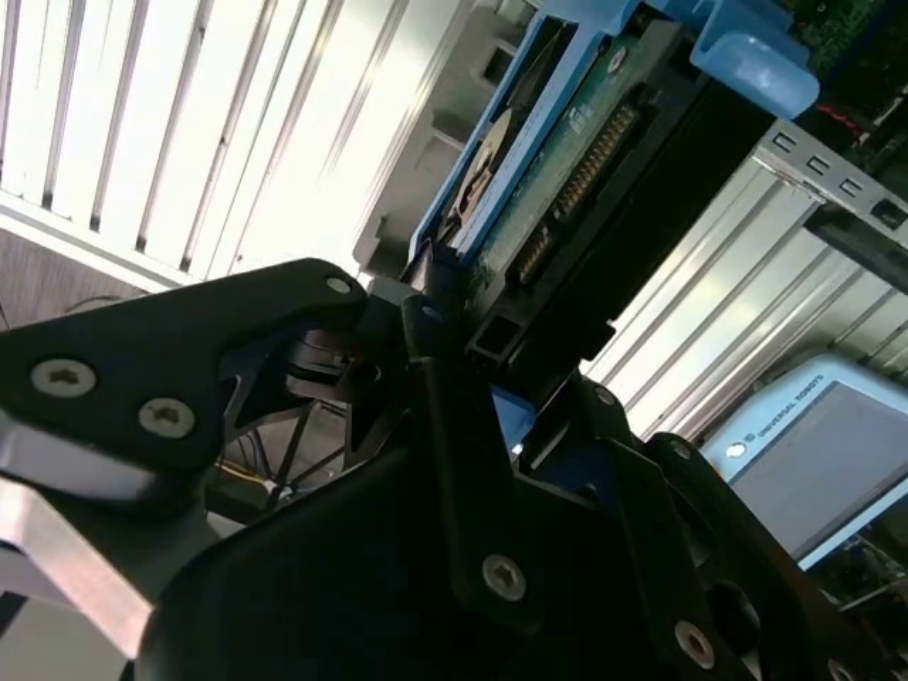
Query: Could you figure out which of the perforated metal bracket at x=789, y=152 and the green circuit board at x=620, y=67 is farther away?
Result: the perforated metal bracket
